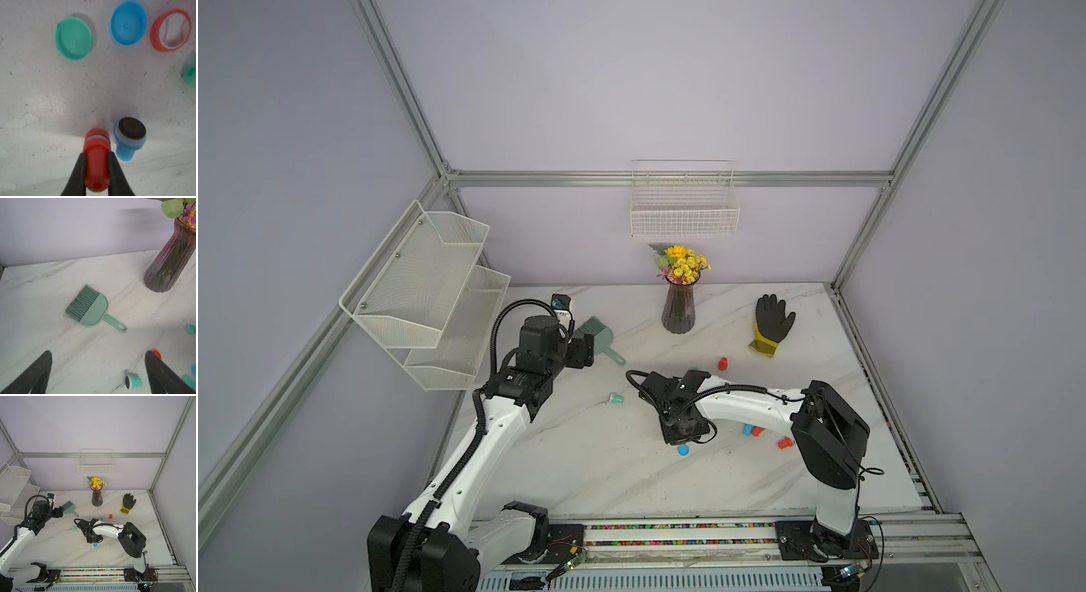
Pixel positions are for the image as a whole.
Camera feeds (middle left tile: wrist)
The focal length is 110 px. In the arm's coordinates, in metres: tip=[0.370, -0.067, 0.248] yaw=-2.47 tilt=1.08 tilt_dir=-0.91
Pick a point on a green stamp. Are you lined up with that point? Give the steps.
Green stamp: pixel (133, 382)
Going straight down, the gripper lands at: (99, 369)
Gap right in the image ≈ 0.077 m
Gap up in the image ≈ -0.024 m
Image right, in the arm's axes = (cos(yaw), sin(yaw)) = (cos(-2.47), sin(-2.47)) = (-0.783, -0.622)
Image up, in the arm's axes = (-sin(yaw), cos(yaw)) = (0.622, -0.783)
Move = gap right · image right + gap up · image up = 0.077 · (-0.783, -0.622) + (-0.024) · (0.622, -0.783) = (-0.075, -0.029) m
New position = tip + move = (0.370, -0.067) + (-0.075, -0.029) = (0.295, -0.096) m
Length of the move = √((-0.075)² + (-0.029)²) = 0.080 m
Lined up (within 0.02 m)? 0.080 ≥ 0.02, so no
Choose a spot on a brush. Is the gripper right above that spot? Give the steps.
Brush: pixel (91, 308)
Going straight down, the gripper lands at: (99, 369)
Gap right in the image ≈ -0.027 m
Gap up in the image ≈ 0.158 m
Image right, in the arm's axes = (cos(yaw), sin(yaw)) = (cos(-2.47), sin(-2.47)) = (-0.783, -0.622)
Image up, in the arm's axes = (-sin(yaw), cos(yaw)) = (0.622, -0.783)
Move = gap right · image right + gap up · image up = -0.027 · (-0.783, -0.622) + 0.158 · (0.622, -0.783) = (0.119, -0.107) m
New position = tip + move = (0.370, -0.067) + (0.119, -0.107) = (0.489, -0.174) m
Length of the move = √(0.119² + (-0.107)²) = 0.160 m
Lined up (within 0.02 m)? 0.160 ≥ 0.02, so no
